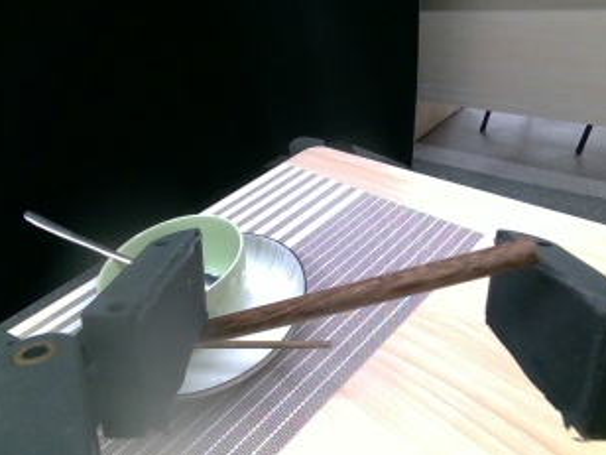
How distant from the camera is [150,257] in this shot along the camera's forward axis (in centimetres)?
7.7

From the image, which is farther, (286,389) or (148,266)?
(286,389)

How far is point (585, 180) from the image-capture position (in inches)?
59.00

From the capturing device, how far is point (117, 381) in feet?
0.194

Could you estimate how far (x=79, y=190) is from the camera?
3.995 ft

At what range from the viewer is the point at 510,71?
1.421 meters

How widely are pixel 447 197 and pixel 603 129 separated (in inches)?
67.73

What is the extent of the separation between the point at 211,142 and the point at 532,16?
1.098 m

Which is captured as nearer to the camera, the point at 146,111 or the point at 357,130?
the point at 146,111

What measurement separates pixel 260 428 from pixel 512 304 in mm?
252

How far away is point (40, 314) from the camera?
443 mm

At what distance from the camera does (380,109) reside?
147.4cm

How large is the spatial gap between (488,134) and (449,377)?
5.986 ft

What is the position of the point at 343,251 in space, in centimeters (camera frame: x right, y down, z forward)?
(4.1, 2.4, 42.9)

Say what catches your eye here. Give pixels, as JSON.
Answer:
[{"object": "chopstick", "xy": [366, 290]}]

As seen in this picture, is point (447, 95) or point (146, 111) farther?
point (447, 95)

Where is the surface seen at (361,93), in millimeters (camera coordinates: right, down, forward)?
(205, -469, 1495)

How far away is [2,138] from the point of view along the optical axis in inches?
41.09
